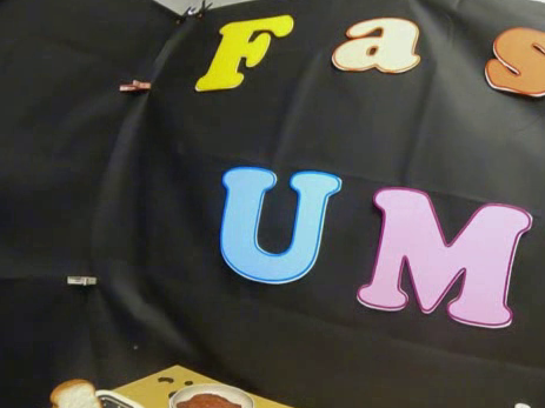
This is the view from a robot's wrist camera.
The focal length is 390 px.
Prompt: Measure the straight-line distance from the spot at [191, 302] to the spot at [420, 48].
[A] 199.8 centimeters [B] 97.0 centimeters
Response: B

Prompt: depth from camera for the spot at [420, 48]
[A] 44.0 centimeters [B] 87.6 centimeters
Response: B

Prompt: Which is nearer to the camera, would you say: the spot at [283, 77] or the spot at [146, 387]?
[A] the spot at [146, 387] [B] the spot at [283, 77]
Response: A

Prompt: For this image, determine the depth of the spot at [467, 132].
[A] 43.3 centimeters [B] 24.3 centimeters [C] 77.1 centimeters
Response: C

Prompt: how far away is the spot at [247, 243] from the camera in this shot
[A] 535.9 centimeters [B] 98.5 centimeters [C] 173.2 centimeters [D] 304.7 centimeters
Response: B

